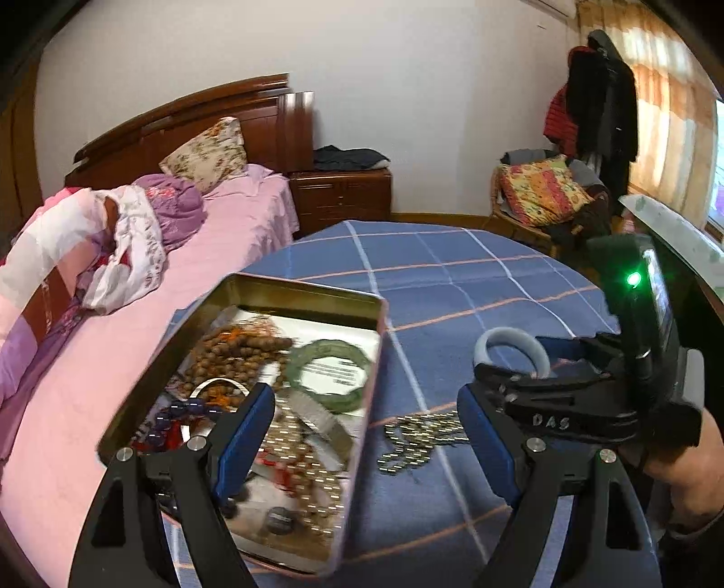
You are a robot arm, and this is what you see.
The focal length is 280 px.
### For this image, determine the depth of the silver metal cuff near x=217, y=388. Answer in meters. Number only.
0.169

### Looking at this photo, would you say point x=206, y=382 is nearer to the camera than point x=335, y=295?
yes

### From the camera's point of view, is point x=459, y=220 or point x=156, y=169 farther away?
point x=459, y=220

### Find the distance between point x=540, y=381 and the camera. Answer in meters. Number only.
0.145

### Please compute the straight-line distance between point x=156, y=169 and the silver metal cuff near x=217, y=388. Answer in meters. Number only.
1.719

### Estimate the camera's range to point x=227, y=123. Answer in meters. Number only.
1.067

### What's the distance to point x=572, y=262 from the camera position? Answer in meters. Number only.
0.954

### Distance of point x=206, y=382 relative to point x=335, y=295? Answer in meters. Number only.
0.123

